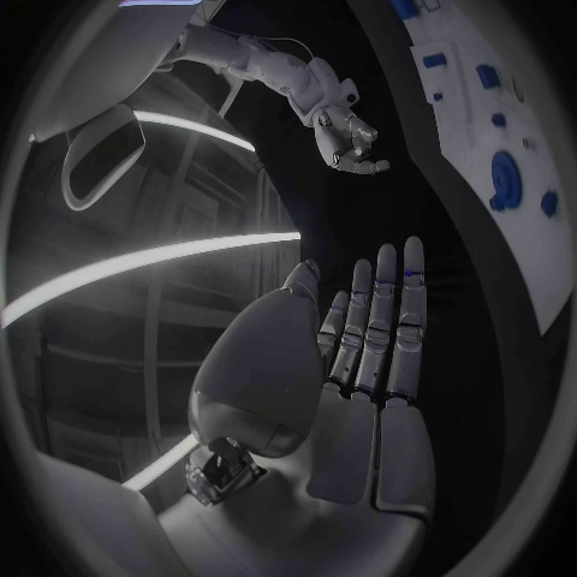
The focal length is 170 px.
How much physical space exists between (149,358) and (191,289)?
950 millimetres

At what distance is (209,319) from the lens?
205.8 centimetres

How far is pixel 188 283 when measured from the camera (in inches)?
80.05

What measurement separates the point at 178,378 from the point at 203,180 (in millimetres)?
2547

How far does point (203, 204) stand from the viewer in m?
2.325

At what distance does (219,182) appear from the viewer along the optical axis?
2.487 metres

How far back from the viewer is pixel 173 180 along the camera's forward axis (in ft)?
6.325

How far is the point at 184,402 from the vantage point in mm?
1900

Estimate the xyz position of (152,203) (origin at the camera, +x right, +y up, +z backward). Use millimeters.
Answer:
(-2043, 1009, -1754)

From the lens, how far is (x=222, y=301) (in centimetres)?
237.9

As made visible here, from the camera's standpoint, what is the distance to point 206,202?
2364mm

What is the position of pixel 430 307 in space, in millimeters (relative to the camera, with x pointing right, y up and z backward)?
(752, -75, -694)

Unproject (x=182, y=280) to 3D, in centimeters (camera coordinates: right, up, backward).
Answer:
(-151.4, 10.0, -197.2)

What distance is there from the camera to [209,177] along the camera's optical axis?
239.2 centimetres
